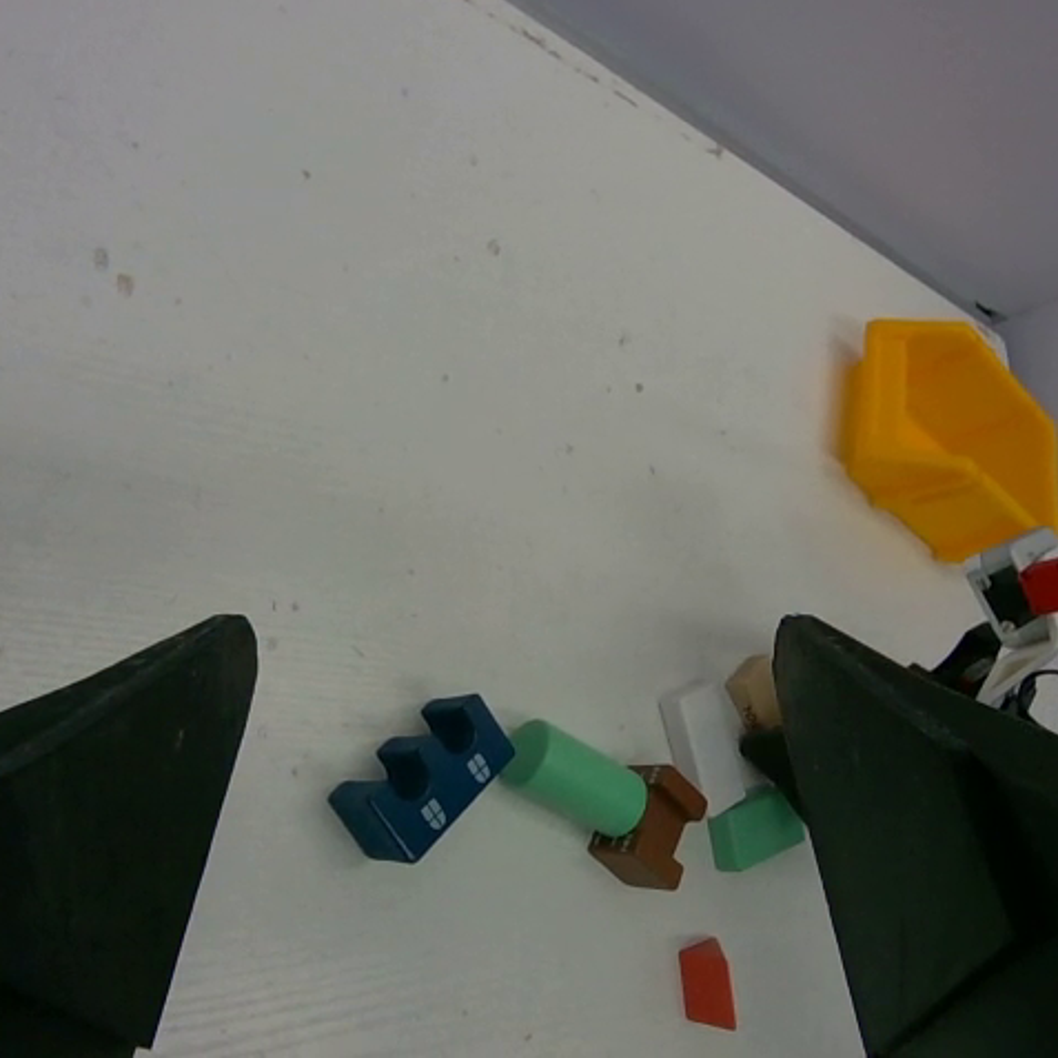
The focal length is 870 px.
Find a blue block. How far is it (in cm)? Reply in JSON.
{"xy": [398, 815], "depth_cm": 28.9}
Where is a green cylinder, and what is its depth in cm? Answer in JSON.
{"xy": [555, 768], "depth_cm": 34.1}
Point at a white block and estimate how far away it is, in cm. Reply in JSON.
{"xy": [699, 715], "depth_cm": 42.8}
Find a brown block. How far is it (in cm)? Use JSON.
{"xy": [639, 857], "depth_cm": 35.8}
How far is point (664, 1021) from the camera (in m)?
0.382
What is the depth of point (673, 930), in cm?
39.8
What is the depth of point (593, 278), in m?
0.467
